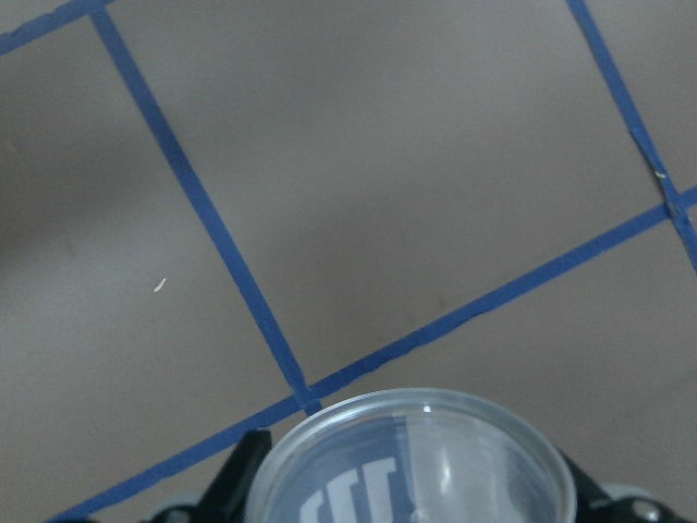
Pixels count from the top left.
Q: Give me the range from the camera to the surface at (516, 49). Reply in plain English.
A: From where the picture was taken, the surface at (516, 49) is about 0.284m away.
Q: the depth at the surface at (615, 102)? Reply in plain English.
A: The surface at (615, 102) appears at a camera distance of 0.289m.
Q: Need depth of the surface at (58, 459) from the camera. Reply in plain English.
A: The depth of the surface at (58, 459) is 0.271m.
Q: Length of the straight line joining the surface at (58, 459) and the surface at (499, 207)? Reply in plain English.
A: A straight line from the surface at (58, 459) to the surface at (499, 207) would be 0.278m long.
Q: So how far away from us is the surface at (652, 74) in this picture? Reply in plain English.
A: The surface at (652, 74) has a depth from the camera of 0.290m.
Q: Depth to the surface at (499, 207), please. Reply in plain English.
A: The camera sees the surface at (499, 207) at a depth of 0.286m.
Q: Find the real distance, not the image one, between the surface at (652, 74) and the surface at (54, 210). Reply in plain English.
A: The direct distance between the surface at (652, 74) and the surface at (54, 210) works out to 0.342m.
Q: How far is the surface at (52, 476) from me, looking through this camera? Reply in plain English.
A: By my estimate, the surface at (52, 476) is 0.271m from the camera.
